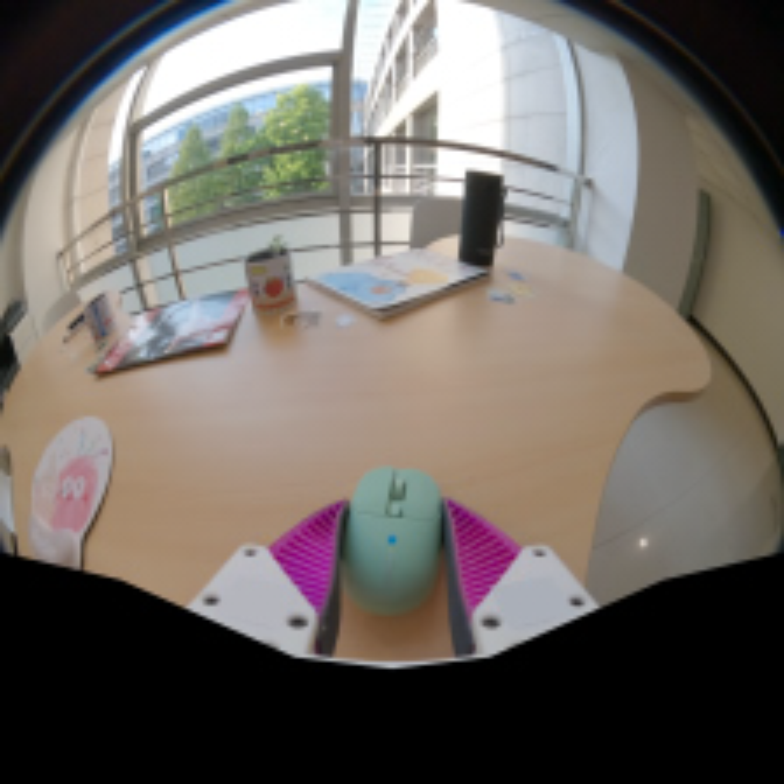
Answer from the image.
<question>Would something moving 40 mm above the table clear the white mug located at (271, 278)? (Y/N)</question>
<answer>N</answer>
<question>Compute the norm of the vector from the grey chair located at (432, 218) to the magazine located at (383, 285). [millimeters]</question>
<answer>943</answer>
